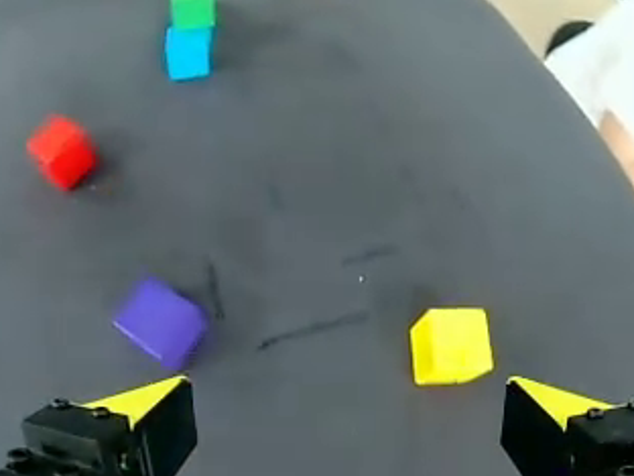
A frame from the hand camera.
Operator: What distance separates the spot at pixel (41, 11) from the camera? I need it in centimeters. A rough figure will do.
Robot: 34
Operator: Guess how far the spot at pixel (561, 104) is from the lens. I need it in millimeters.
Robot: 333
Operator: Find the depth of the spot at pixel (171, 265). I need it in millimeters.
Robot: 224
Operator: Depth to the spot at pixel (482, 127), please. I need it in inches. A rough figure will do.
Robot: 12
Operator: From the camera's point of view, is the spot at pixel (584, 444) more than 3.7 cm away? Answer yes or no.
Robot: yes
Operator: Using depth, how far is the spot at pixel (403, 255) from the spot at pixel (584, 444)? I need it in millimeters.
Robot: 182
